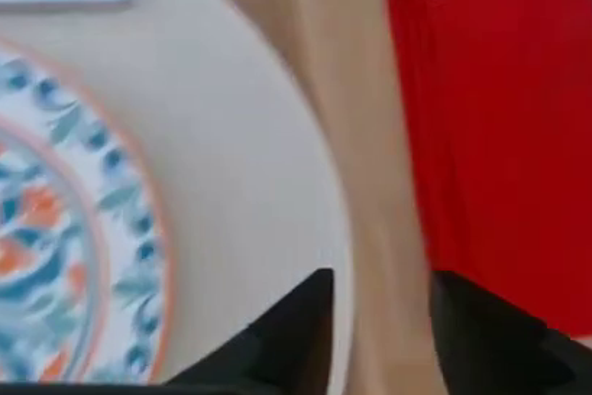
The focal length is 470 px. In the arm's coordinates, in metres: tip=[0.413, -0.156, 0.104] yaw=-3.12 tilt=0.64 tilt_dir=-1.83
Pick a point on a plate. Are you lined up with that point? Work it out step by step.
Plate: pixel (25, 271)
Going straight down, the gripper lands at: (320, 313)
Gap right in the image ≈ -0.115 m
Gap up in the image ≈ 0.013 m
Image right, in the arm's axes = (cos(yaw), sin(yaw)) = (cos(-3.12), sin(-3.12)) = (-1.000, -0.022)
Image up, in the arm's axes = (-sin(yaw), cos(yaw)) = (0.022, -1.000)
Move = gap right * image right + gap up * image up = -0.115 * (-1.000, -0.022) + 0.013 * (0.022, -1.000) = (0.115, -0.010) m
New position = tip + move = (0.413, -0.156) + (0.115, -0.010) = (0.528, -0.166) m
Length of the move = sqrt(0.115^2 + (-0.010)^2) = 0.115 m
Lined up (within 0.02 m)? 0.115 >= 0.02, so no
